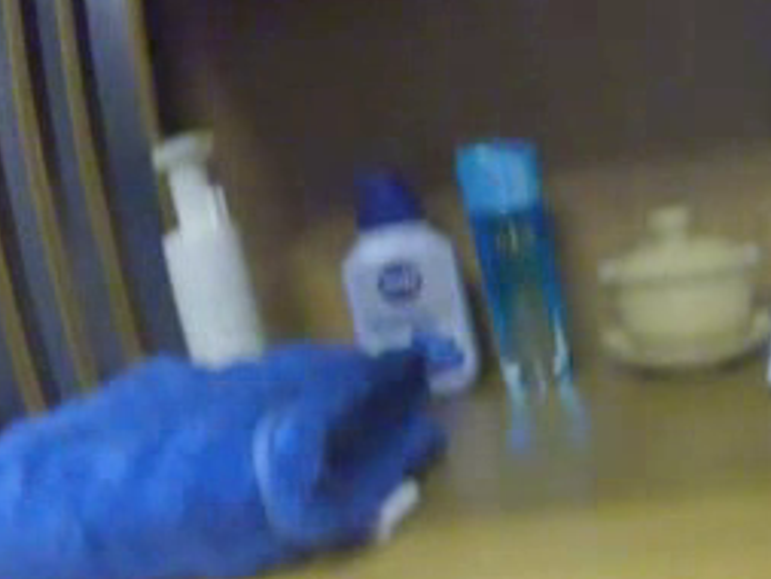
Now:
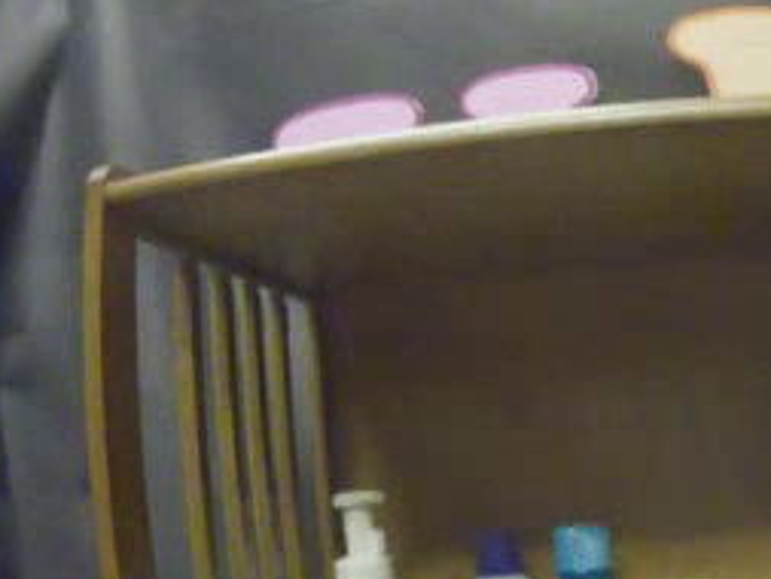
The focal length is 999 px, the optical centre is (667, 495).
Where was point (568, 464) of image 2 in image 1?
[482, 84]
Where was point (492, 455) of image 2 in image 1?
[382, 89]
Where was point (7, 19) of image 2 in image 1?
out of view
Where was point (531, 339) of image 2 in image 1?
out of view
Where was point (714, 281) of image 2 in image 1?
out of view
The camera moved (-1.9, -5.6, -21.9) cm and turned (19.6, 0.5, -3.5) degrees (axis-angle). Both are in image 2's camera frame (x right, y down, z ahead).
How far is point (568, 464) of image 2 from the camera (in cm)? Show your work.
Same point in image 1: (482, 84)
Lens distortion: too large to triangulate
Depth by eye ≈ 78.8 cm
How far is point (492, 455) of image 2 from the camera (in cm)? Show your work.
Same point in image 1: (382, 89)
Lens distortion: too large to triangulate
Depth by eye ≈ 78.9 cm
